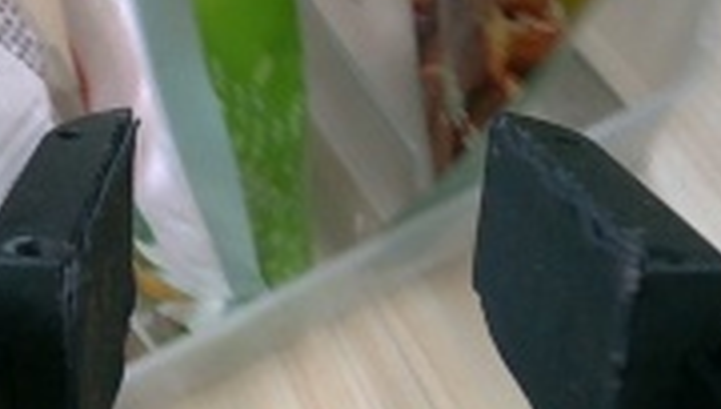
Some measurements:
Operator: What distance separates the point at 190,46 from the point at 198,402 (centimetres)? Number only.
Robot: 12.1
Operator: What distance separates the point at 278,266 from the point at 650,238 (centimetres)? Number only.
Robot: 14.3
Operator: What distance separates the point at 362,106 from the point at 238,30 (centimetres)? Number only.
Robot: 10.4
Operator: Depth to the point at 362,106, please. Use centimetres. Number only.
Robot: 28.9
Operator: please estimate depth for the point at 650,238
Use centimetres. Number only.
Robot: 7.8
